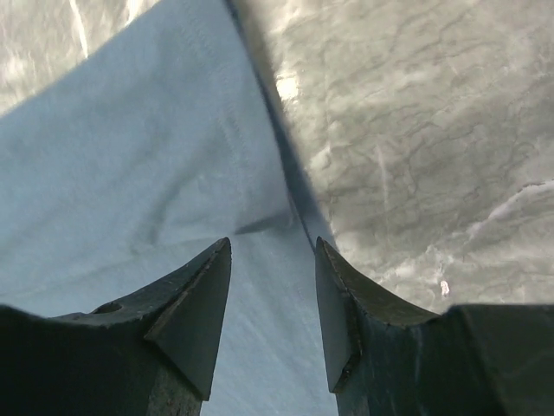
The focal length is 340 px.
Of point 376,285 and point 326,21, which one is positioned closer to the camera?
point 376,285

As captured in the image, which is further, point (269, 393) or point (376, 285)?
point (269, 393)

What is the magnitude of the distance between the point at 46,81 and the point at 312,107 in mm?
145

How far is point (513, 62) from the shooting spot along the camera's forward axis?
0.395 feet

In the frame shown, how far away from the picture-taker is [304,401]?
20.8cm

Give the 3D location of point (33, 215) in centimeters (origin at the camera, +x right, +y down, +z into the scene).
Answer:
(-16.3, 0.6, 21.8)

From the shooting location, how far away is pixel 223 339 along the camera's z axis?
0.687 ft

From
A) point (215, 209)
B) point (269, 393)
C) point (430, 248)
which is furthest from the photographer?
point (269, 393)

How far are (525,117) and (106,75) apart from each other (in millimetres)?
186

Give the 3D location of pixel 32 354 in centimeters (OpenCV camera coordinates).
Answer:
(-2.9, 1.7, 3.9)

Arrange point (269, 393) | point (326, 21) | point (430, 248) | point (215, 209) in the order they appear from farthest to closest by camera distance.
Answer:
point (269, 393)
point (215, 209)
point (430, 248)
point (326, 21)

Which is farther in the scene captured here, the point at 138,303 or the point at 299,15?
the point at 299,15

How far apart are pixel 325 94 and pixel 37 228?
206mm

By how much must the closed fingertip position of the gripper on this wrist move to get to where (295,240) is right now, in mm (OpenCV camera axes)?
(11, -1, 21)

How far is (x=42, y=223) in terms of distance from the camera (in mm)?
218

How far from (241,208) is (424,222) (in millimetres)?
87

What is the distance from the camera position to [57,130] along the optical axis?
0.19m

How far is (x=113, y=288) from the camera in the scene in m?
0.22

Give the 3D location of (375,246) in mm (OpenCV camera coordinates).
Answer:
(43, 19, 160)

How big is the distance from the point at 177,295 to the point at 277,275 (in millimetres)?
99

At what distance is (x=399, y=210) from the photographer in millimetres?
151

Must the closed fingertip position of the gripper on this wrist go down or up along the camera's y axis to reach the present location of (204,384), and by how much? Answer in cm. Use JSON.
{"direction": "down", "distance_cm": 3.6}

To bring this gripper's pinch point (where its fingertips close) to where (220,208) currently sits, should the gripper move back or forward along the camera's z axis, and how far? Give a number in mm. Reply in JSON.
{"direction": "forward", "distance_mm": 27}

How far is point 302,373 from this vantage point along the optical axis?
201mm

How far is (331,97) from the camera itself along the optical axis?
0.14 m

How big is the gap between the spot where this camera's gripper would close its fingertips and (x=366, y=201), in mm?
48

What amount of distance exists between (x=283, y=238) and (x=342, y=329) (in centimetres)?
9.6
